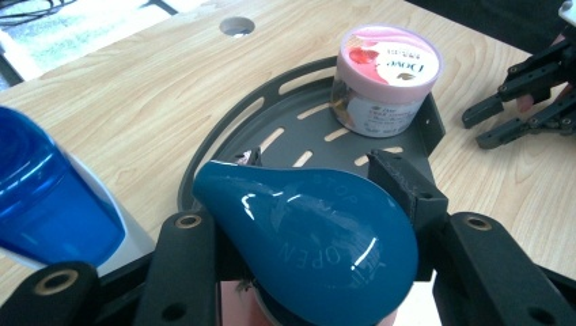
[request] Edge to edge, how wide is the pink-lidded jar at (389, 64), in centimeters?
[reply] 8.8 cm
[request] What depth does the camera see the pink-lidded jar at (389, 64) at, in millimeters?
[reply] 266 mm
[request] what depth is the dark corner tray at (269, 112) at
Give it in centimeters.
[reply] 31.7 cm
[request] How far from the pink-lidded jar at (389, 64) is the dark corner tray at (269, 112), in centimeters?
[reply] 12.7 cm
